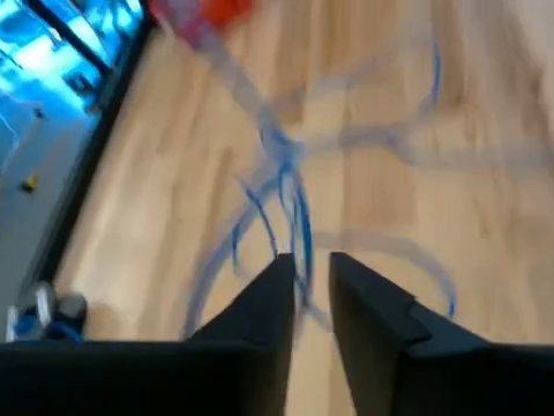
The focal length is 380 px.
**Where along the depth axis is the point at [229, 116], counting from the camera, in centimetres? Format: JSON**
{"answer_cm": 37.9}

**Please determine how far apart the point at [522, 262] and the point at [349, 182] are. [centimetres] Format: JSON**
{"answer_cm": 11.7}

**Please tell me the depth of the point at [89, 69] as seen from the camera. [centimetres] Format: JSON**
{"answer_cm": 289.4}

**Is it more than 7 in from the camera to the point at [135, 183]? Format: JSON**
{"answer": true}

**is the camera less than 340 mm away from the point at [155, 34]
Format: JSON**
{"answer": false}

